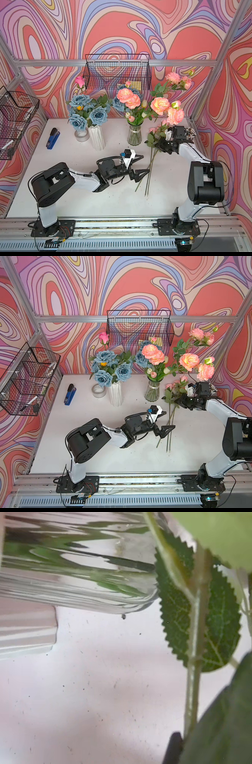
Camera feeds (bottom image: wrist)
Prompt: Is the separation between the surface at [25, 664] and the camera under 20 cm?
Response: no

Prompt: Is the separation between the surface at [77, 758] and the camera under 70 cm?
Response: yes

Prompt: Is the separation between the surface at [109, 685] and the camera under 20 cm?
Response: no

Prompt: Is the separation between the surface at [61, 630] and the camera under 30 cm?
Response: no

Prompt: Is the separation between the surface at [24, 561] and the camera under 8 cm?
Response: no

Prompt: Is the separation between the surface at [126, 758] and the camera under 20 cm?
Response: no

